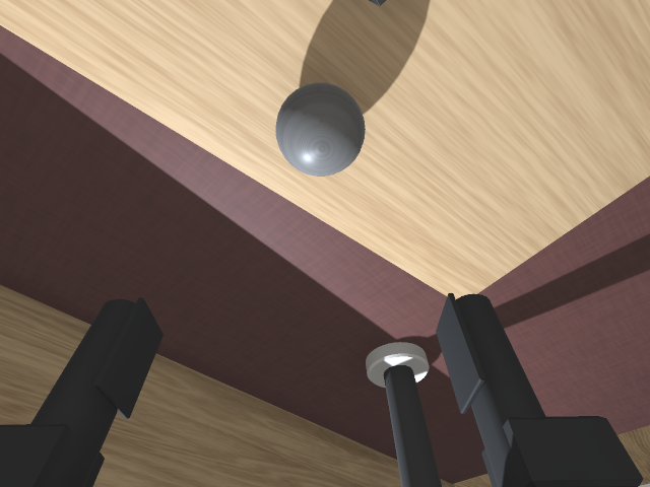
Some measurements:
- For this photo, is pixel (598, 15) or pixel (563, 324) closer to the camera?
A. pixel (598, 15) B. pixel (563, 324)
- A.
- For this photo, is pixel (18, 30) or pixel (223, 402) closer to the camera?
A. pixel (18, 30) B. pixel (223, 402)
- A.
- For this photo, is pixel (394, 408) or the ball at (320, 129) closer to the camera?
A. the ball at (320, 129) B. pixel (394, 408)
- A.
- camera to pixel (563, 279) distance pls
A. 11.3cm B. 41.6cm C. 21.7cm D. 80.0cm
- B.
